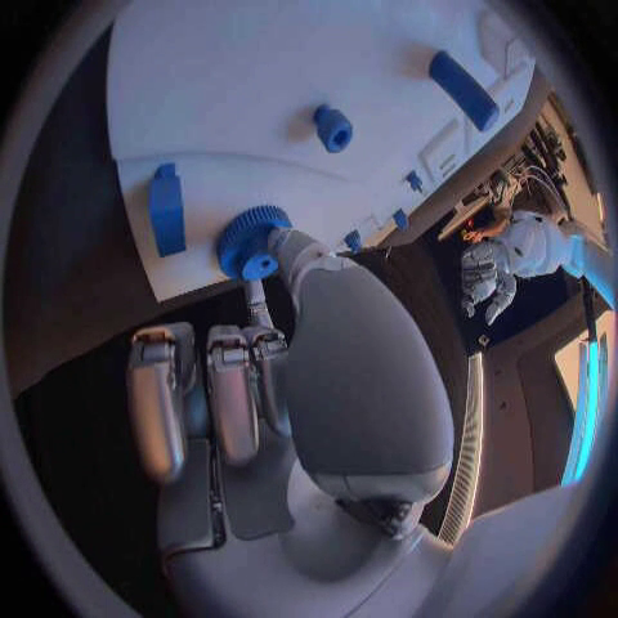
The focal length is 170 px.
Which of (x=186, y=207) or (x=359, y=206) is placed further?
(x=359, y=206)

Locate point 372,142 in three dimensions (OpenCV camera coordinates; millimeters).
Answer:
(45, -87, 88)

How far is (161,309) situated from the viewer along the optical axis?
0.437ft

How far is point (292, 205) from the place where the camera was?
12.0cm

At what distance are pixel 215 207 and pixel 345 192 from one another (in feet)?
0.349

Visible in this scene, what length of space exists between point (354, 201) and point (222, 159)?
0.131 meters

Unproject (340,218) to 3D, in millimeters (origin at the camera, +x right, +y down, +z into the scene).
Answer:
(38, -76, 172)

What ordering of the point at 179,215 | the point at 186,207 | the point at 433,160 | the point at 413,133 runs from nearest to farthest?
the point at 179,215, the point at 186,207, the point at 413,133, the point at 433,160

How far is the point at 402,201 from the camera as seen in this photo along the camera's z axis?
21.2cm

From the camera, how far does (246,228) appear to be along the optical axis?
0.099 metres

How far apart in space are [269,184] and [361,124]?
6.0 centimetres

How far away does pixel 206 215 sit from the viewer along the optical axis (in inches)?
3.36

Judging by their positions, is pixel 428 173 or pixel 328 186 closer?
pixel 328 186

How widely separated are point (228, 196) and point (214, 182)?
1.3cm

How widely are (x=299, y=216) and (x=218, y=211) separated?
0.224 feet

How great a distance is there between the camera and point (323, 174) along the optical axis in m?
0.105

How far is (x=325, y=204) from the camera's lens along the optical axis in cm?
13.8

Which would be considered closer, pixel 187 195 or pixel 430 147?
pixel 187 195

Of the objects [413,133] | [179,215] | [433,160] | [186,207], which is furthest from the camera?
[433,160]

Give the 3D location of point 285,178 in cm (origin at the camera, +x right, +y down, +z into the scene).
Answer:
(-1.1, -6.3, 9.4)

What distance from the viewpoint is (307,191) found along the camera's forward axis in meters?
0.114

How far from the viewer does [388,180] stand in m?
0.148

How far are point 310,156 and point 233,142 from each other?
1.61 inches
